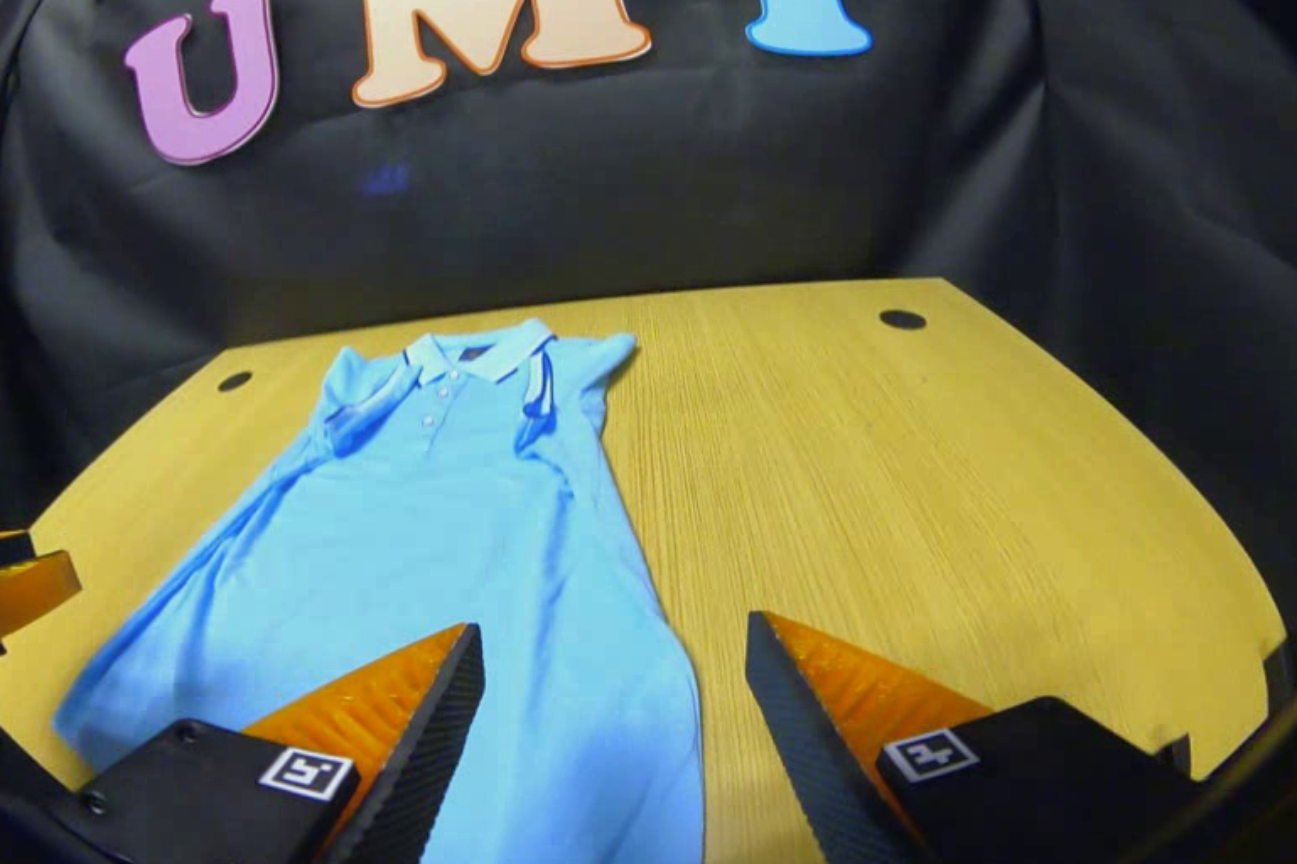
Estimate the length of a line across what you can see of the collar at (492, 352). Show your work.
Physical size ≈ 14.2 cm
Edges: (414, 364), (541, 345)
Size in the image = √((541 - 414)² + (364 - 345)²) = 128 px
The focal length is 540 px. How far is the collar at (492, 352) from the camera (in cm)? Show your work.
Depth = focal length · physical size / size in the image = 540 · 14.2 / 128 = 59.9 cm
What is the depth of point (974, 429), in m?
0.359
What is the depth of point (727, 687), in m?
0.219
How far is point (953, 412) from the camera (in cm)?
38.2
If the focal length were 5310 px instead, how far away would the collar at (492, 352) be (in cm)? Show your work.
Depth = focal length · physical size / size in the image = 5310 · 14.2 / 128 = 589.1 cm
